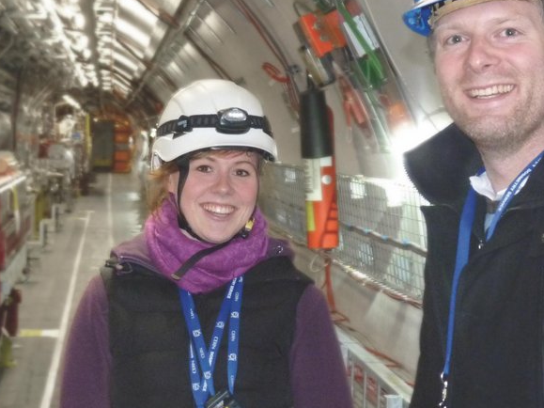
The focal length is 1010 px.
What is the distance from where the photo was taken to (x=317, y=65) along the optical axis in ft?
17.0

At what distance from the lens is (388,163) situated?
5.03 meters

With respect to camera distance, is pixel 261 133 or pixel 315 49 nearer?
pixel 261 133

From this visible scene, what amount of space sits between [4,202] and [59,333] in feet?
5.60

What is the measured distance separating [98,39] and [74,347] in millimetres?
11268

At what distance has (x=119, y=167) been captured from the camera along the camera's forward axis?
114ft

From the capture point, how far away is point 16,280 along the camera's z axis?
8271mm

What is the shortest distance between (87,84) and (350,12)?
1856 cm

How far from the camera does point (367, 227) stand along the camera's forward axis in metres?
5.15

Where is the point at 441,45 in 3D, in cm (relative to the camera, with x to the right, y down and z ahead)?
(27, -26, 163)

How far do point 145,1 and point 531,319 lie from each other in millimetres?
8018

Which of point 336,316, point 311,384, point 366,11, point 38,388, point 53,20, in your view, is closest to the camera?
point 311,384

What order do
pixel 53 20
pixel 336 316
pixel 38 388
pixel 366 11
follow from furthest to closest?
pixel 53 20, pixel 38 388, pixel 336 316, pixel 366 11

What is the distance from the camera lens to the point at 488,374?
1.44 metres

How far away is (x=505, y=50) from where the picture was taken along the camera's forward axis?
4.98 ft

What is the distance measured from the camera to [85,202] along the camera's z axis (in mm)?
22440

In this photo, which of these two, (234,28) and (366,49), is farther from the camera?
(234,28)

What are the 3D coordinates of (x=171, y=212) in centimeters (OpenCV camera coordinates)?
(-21, 2, 207)

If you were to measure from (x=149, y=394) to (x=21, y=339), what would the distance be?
22.7 ft

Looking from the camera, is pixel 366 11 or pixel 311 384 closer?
pixel 311 384

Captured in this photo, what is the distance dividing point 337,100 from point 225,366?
3.96 metres

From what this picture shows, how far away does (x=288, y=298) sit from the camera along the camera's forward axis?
2.01 m

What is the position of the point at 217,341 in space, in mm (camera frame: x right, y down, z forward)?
(-104, 264, 1933)
